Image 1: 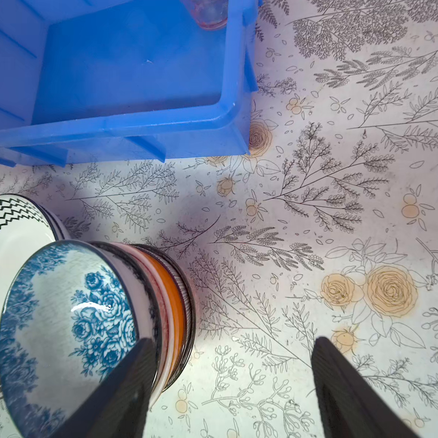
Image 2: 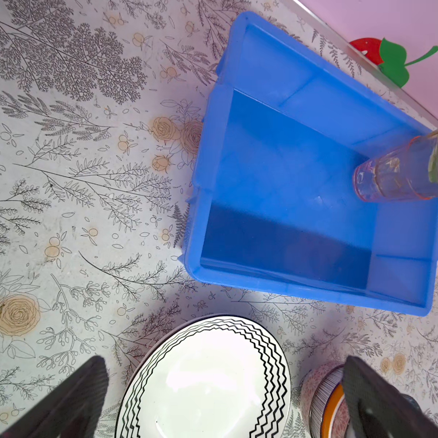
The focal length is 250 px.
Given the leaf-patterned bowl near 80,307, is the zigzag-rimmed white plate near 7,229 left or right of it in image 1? Left.
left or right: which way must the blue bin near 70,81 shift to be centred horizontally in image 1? Right.
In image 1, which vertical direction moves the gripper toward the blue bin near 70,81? Up.
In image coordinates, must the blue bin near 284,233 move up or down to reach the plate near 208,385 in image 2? Down.
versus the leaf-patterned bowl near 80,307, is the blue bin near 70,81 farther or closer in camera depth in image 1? Farther.
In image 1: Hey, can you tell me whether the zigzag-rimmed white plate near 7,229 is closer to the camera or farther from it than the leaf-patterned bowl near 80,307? Farther.
